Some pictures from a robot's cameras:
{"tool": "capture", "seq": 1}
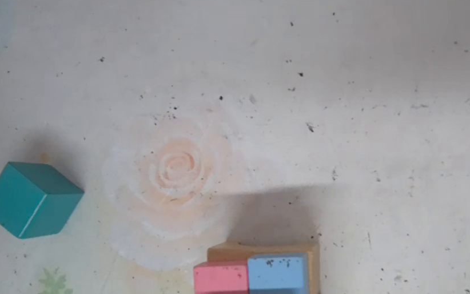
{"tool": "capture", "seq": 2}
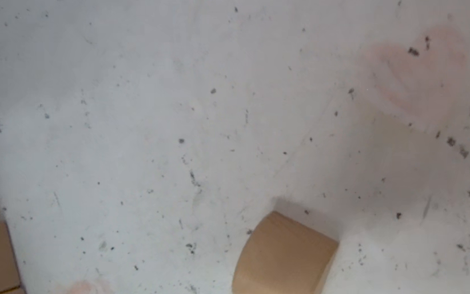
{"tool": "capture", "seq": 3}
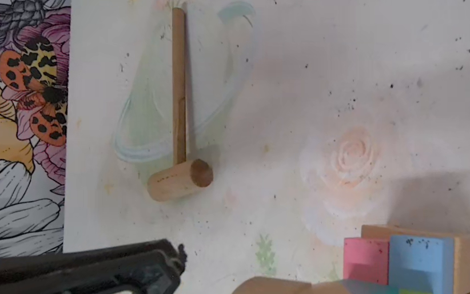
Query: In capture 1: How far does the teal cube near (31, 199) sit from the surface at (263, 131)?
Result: 13.3 cm.
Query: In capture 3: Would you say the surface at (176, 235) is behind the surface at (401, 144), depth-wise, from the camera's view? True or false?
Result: True.
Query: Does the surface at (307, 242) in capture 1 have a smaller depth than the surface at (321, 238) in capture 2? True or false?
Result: False.
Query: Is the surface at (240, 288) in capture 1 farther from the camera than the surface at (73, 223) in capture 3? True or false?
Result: False.
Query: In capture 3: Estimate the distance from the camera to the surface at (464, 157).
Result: 19.2 cm.
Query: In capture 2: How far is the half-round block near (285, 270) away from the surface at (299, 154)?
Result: 4.1 cm.
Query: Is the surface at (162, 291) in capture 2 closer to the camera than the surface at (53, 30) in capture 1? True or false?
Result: True.
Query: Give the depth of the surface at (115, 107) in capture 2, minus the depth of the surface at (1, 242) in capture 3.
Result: -48.1 cm.
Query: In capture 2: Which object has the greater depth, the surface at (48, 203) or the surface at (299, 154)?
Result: The surface at (48, 203).
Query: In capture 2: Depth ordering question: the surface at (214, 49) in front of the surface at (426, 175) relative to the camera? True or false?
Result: False.
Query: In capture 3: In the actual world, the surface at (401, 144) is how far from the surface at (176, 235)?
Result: 26.5 cm.
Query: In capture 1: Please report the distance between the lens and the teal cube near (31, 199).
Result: 25.6 cm.
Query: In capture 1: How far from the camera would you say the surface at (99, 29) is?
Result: 28.6 cm.
